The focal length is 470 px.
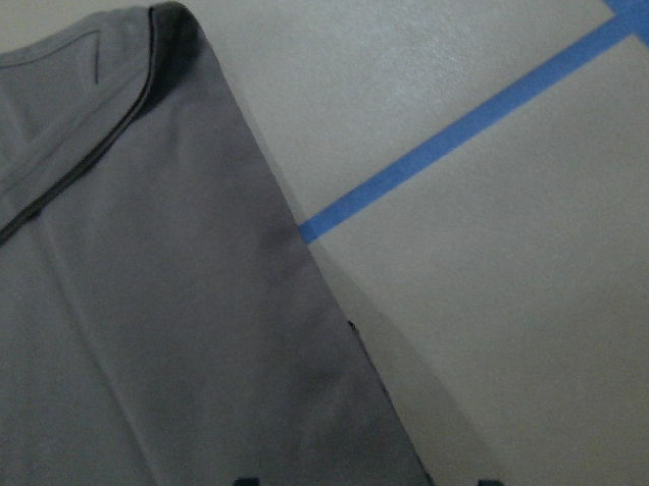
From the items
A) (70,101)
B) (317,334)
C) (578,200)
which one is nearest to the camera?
(578,200)

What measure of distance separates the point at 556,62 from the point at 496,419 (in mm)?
141

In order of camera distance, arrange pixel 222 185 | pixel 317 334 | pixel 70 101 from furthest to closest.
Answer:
pixel 70 101, pixel 222 185, pixel 317 334

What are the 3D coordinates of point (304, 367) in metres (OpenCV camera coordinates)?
(-0.008, 0.053, 0.199)

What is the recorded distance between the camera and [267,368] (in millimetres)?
204

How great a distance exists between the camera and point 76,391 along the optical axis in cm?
23.4

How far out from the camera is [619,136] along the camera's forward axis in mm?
176

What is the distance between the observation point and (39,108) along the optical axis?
0.278 meters

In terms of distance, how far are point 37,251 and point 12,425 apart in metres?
0.091

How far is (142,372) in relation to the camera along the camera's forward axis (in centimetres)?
22.4

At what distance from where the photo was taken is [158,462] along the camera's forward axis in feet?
0.696

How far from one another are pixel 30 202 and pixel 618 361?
0.965 ft

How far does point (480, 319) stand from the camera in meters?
0.181

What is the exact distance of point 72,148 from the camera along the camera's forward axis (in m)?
0.260

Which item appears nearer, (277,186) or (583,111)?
(583,111)

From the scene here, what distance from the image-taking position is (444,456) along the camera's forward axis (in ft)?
0.579

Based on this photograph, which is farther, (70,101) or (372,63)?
(70,101)

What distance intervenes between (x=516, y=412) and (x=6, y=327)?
0.845 feet

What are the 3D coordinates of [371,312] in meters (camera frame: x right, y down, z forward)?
(0.020, 0.029, 0.195)

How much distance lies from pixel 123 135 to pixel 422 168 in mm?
160

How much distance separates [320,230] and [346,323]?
4.2 cm

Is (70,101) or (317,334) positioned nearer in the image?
(317,334)

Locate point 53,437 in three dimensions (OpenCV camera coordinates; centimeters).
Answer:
(-13.4, 9.7, 23.4)
